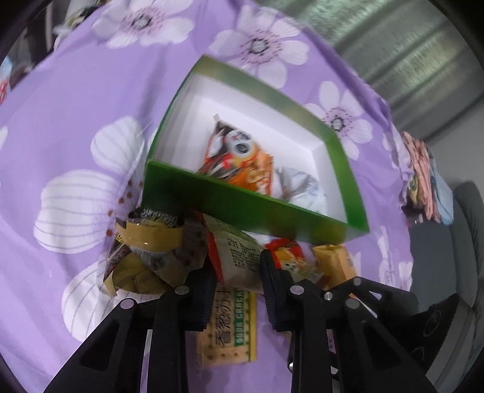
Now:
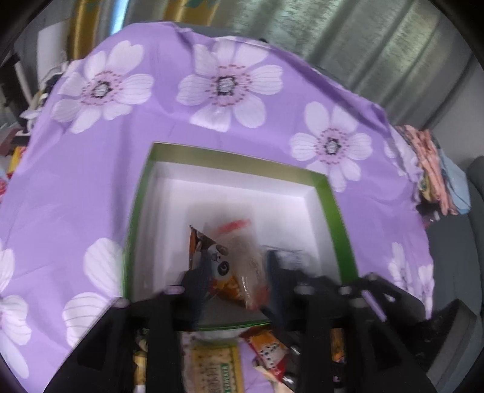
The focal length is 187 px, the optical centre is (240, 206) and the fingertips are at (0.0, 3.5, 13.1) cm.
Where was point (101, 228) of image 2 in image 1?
[129, 109]
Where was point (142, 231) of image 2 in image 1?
[170, 122]
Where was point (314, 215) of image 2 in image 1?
[322, 170]
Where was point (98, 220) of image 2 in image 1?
[124, 104]
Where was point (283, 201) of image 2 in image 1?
[295, 148]
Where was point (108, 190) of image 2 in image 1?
[142, 85]
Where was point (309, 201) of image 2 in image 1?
[316, 156]
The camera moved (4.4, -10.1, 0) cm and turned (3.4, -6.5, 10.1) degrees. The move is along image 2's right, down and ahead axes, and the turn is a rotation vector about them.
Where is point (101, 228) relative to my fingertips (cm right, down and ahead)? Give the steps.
Match in image 1: (129, 109)
Lens distortion: too large to triangulate
Depth: about 18.1 cm
Right of the camera: about -17.0 cm
Down from the camera: about 2.7 cm
Offset = (right, down, depth) - fingertips = (-17.0, 2.7, 18.1) - (0.0, 3.5, 13.1) = (-17.0, -0.8, 5.0) cm
Between the fingers? no
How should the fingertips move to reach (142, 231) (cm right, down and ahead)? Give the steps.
Match in image 1: (170, 122)
Lens distortion: too large to triangulate
Depth: about 18.9 cm
Right of the camera: about -11.1 cm
Down from the camera: about 2.8 cm
Offset = (right, down, depth) - fingertips = (-11.1, 2.8, 18.9) - (0.0, 3.5, 13.1) = (-11.1, -0.7, 5.8) cm
Between the fingers? no
